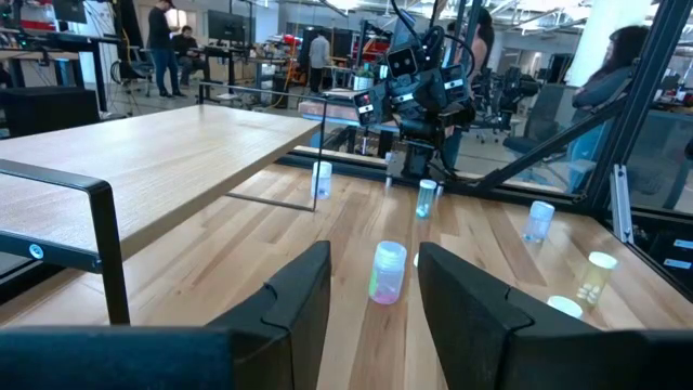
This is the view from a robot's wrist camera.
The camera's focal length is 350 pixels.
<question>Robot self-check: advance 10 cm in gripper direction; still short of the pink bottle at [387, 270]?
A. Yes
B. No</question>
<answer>A</answer>
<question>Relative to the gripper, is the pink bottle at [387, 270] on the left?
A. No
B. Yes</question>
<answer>A</answer>
